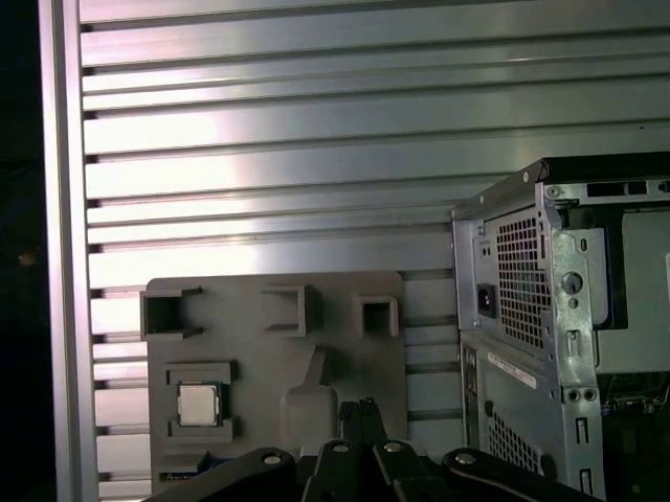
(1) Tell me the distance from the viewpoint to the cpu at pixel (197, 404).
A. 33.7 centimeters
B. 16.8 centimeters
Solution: A
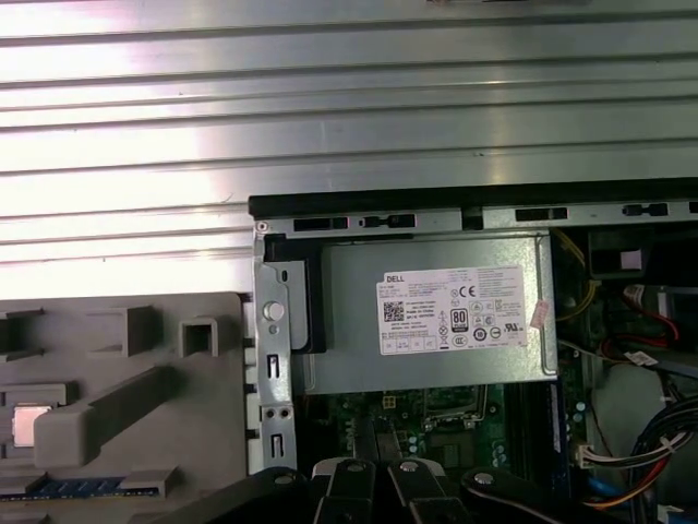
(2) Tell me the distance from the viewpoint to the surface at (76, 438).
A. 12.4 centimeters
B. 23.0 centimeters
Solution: B
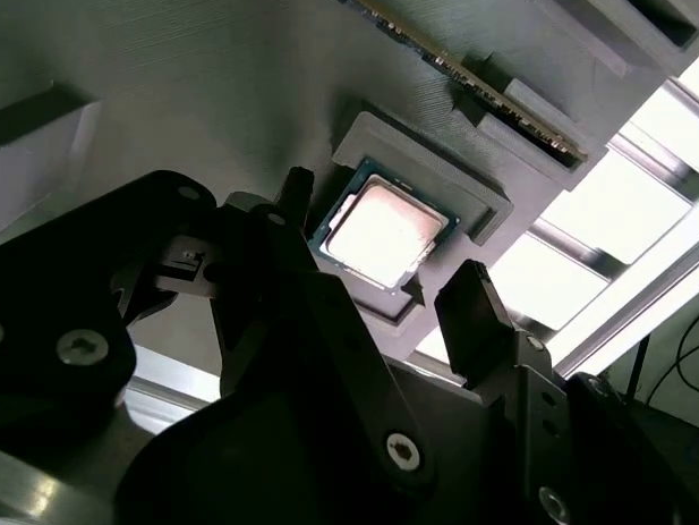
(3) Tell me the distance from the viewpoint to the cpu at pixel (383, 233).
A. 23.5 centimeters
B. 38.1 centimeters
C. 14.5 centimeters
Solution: C
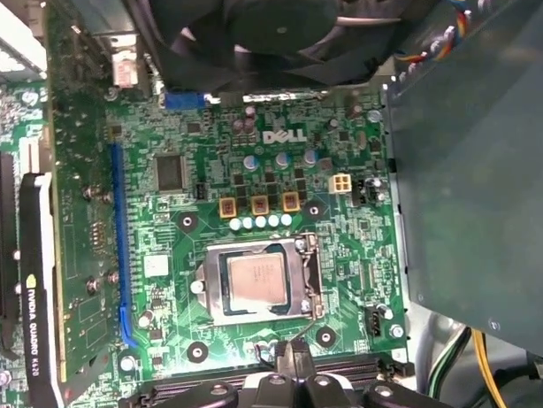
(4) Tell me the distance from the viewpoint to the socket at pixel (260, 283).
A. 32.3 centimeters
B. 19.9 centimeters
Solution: B
